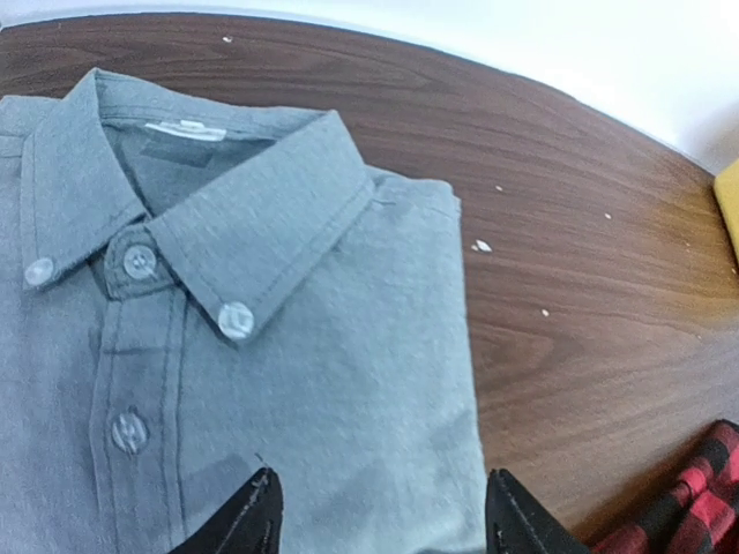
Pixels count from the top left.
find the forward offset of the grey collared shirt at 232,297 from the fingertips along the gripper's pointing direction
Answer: approx. 47 millimeters
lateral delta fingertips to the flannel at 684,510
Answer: 198 millimeters right
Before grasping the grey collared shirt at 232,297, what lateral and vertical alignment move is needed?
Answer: 50 millimeters left and 34 millimeters up
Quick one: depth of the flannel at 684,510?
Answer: approx. 171 millimeters
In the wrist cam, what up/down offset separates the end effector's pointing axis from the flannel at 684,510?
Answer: 116 millimeters down
